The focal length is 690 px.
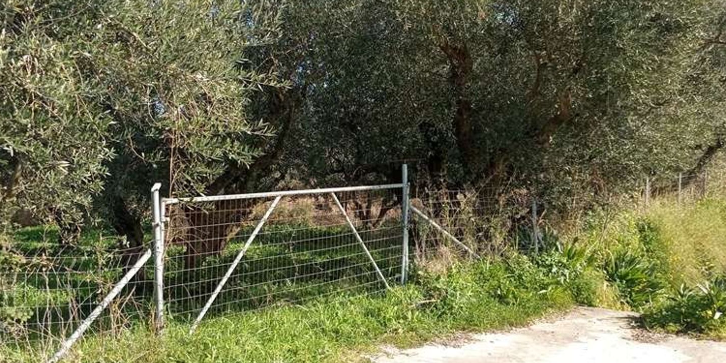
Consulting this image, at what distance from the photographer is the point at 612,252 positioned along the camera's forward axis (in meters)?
11.1

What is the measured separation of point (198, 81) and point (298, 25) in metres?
3.66

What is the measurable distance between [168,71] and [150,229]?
5528 mm

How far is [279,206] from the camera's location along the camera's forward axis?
852cm

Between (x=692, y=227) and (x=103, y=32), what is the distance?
40.9 ft

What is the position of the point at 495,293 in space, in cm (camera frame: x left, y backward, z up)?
(-167, -879, -141)

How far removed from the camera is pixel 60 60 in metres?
4.06

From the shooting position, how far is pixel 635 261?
35.8 ft

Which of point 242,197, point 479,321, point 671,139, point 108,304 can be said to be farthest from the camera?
point 671,139

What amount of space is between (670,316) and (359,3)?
17.8 feet

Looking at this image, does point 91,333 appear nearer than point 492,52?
Yes

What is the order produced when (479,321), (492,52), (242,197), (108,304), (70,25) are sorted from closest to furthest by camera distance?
(70,25) < (108,304) < (242,197) < (479,321) < (492,52)

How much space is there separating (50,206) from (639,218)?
1189 cm

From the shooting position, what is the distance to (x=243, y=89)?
6.40 m

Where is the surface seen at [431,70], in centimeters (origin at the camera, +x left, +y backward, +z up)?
(-95, -975, 156)

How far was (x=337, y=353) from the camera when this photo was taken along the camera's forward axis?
6.36 meters

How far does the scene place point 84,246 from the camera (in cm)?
650

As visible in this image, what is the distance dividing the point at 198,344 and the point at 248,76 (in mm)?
2954

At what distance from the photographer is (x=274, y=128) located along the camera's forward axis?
9.40m

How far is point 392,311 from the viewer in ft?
25.0

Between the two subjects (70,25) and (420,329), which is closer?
(70,25)

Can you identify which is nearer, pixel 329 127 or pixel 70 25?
pixel 70 25

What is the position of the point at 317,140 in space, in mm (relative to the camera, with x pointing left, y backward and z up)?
(658, -10062, 597)
